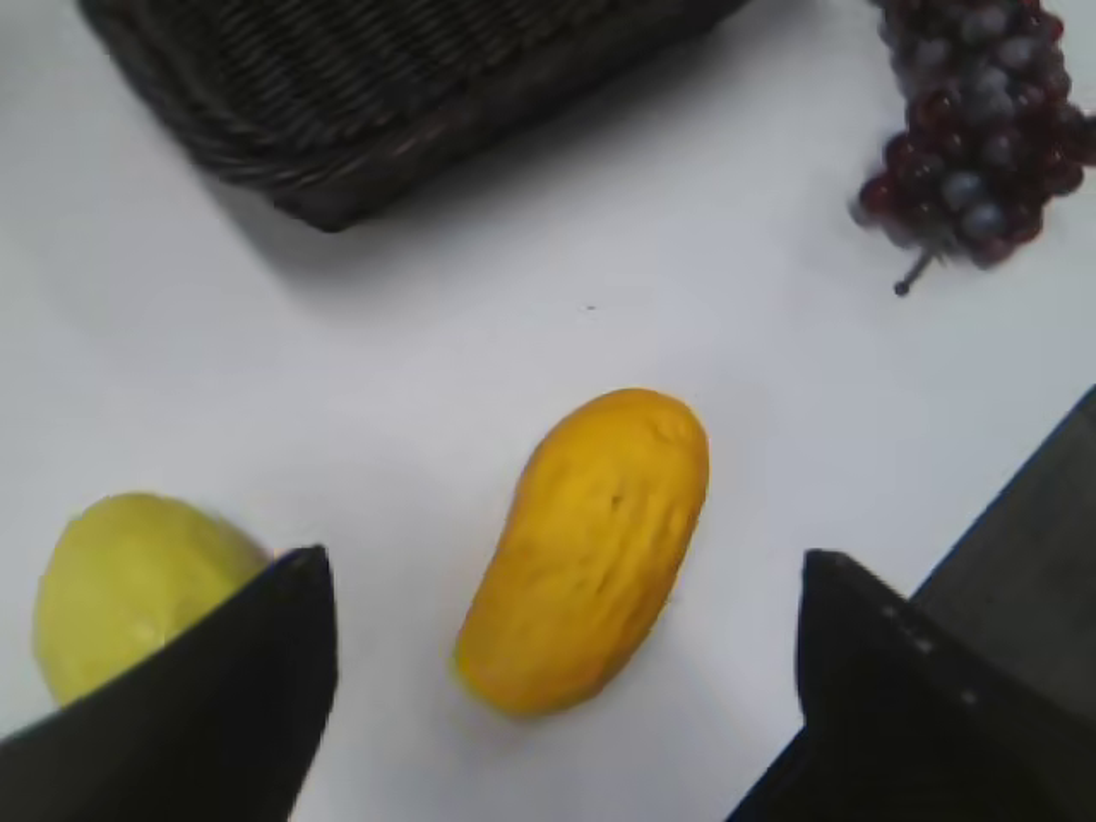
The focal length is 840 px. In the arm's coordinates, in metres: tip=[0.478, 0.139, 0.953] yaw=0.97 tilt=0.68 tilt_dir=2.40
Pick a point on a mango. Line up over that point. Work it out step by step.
Mango: at (586, 545)
Spot straight below the gripper: (508, 638)
Offset right in the picture ≈ 0.022 m
Offset up in the picture ≈ 0.027 m
Picture right, in the arm's axes = (cos(yaw), sin(yaw)) = (cos(0.97), sin(0.97)) = (0.565, 0.825)
Picture up, in the arm's axes = (-sin(yaw), cos(yaw)) = (-0.825, 0.565)
Move = offset right × picture right + offset up × picture up = 0.022 × (0.565, 0.825) + 0.027 × (-0.825, 0.565) = (-0.010, 0.033) m
New position = tip + move = (0.478, 0.139) + (-0.010, 0.033) = (0.468, 0.172) m
Distance to move = √((-0.010)² + 0.033²) = 0.034 m
Lined up before moving (within 0.02 m)? 0.034 ≥ 0.02, so no
